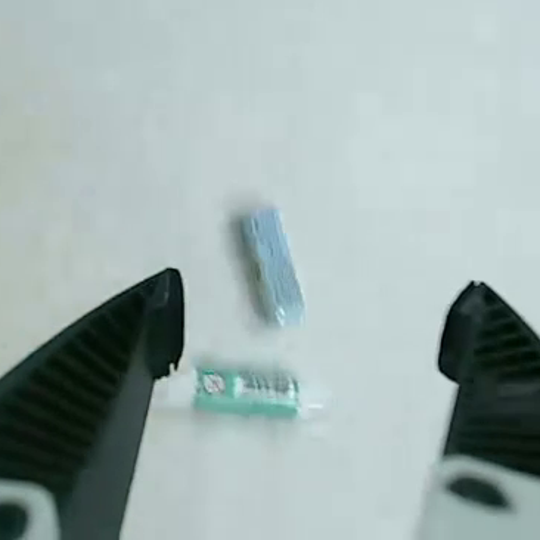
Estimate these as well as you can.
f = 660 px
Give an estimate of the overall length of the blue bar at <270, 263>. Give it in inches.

2.4 inches

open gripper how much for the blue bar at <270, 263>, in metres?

0.020 metres

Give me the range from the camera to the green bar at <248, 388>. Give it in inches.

12.9 inches

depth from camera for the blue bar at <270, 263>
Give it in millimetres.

342 millimetres

